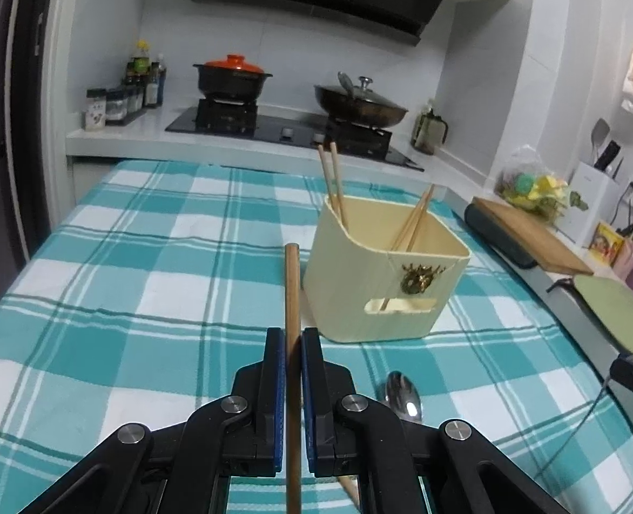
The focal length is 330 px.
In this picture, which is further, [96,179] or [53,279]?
[96,179]

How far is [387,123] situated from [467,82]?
1.487 ft

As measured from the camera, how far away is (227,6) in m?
0.944

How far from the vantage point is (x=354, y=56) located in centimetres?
114.5

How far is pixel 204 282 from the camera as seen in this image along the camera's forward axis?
0.390 metres

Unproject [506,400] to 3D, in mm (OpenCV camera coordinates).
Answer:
(233, 173, 330)

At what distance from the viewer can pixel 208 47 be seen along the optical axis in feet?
3.342

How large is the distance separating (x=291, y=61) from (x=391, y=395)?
121.4 cm

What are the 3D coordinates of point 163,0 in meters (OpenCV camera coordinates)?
(-0.543, -0.960, 0.867)

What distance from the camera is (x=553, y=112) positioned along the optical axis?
862mm

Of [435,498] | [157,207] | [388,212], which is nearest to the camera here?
[435,498]

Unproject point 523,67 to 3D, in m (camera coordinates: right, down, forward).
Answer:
(0.683, -0.599, 0.793)

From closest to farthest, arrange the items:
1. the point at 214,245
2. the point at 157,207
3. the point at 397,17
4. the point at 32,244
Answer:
the point at 214,245
the point at 157,207
the point at 32,244
the point at 397,17

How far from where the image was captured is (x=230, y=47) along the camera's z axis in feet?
3.409

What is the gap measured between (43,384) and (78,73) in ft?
2.478

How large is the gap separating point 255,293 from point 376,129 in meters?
0.811

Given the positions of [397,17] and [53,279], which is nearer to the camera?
[53,279]

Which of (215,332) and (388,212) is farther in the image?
(388,212)

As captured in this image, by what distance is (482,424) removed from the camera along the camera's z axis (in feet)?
0.971

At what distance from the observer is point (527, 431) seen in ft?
0.953

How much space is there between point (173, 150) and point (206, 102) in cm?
27.9

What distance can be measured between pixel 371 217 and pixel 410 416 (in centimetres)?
24.4

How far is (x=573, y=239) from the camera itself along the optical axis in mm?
824
